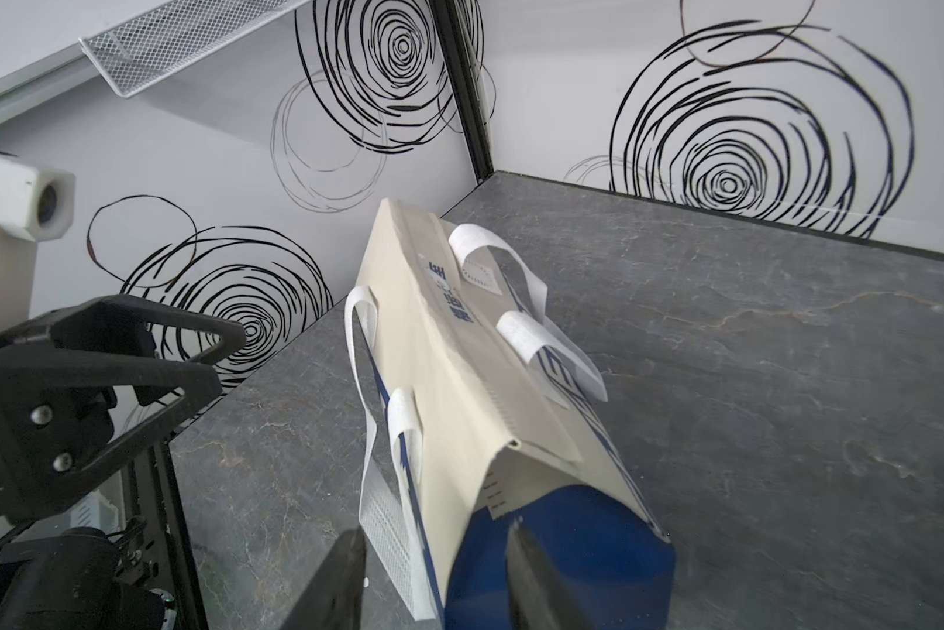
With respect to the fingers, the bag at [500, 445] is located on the right.
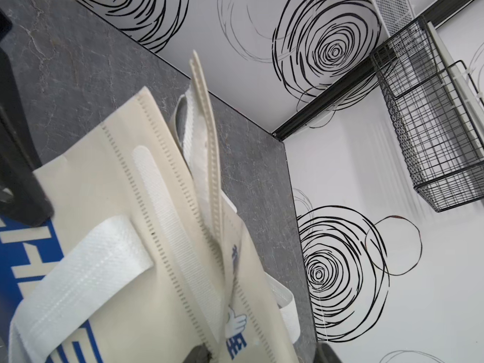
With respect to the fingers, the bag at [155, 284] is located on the left.
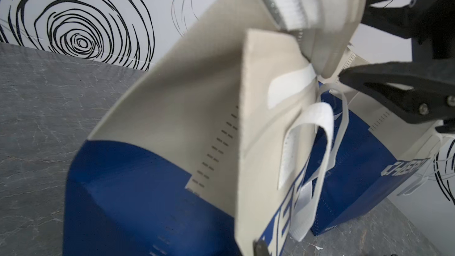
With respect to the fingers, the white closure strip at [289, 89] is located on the right.
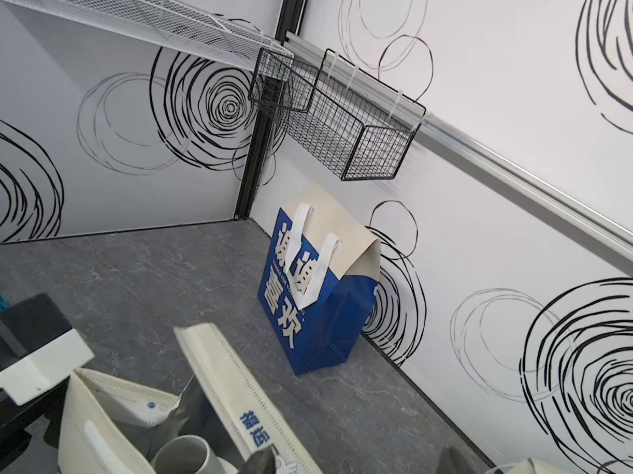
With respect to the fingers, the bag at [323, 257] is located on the left.
